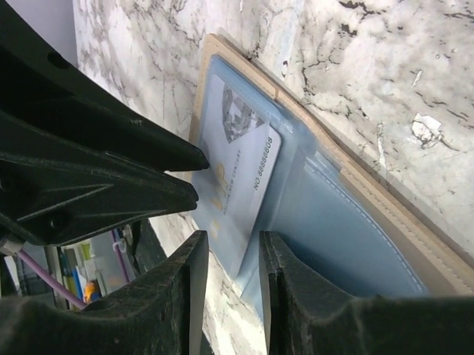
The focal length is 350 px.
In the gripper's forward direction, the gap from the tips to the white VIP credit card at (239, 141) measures 1.2in.
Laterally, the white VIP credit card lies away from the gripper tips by 0.1in right.
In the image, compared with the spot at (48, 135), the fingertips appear lower.
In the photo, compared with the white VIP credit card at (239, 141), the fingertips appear lower.
